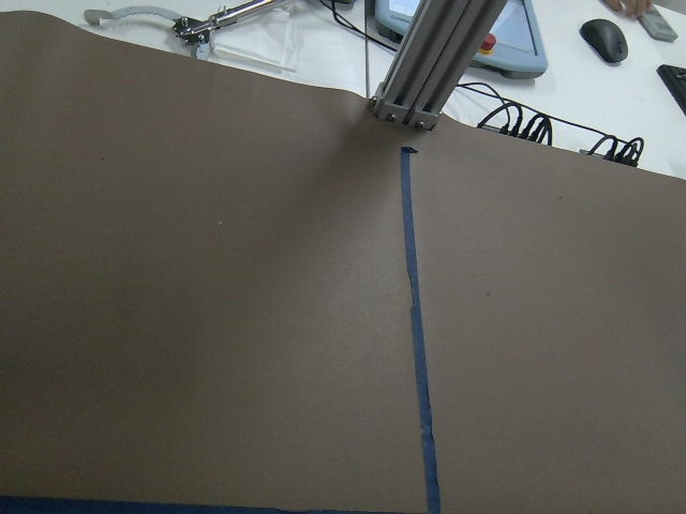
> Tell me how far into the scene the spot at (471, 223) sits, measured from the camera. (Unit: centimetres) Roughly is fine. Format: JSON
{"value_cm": 49}
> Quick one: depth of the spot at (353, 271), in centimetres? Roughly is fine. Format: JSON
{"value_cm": 42}
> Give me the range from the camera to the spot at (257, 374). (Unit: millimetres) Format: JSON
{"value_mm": 357}
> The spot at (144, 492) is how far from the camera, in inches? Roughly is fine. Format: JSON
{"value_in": 12}
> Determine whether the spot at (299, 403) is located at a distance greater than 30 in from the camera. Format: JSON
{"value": false}
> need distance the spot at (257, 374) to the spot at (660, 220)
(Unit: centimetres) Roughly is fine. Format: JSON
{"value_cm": 51}
